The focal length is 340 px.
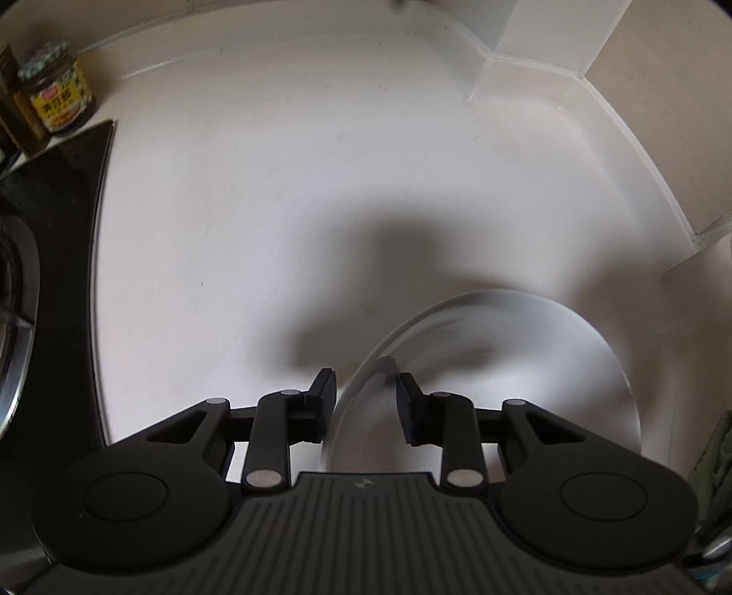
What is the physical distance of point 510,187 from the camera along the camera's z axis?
0.26 m

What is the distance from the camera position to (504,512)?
0.161 ft

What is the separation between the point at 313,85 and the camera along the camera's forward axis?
27.1cm

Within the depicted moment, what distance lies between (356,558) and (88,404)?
0.661ft

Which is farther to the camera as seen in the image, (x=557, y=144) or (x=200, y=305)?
(x=557, y=144)

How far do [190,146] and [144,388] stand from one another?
0.612 feet

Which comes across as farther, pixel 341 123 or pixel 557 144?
pixel 557 144

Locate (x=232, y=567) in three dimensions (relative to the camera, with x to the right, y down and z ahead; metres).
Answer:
(-0.021, 0.041, 0.037)

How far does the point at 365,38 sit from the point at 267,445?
0.42 meters

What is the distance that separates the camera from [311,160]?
0.24 m

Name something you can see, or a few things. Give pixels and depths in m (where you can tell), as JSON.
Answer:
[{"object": "raised white wall ledge", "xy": [595, 115], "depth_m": 0.284}, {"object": "white bowl", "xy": [503, 366], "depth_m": 0.176}, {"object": "yellow label", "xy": [57, 95]}]

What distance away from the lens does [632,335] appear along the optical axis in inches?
9.09

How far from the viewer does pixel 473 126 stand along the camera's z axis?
28.2 centimetres

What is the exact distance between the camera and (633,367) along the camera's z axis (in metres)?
0.22

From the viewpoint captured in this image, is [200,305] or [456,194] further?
[456,194]

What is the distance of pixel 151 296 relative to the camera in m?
0.19

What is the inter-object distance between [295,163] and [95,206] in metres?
0.16

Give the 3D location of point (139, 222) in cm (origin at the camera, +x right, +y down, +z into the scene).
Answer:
(-16.1, -5.4, 20.1)
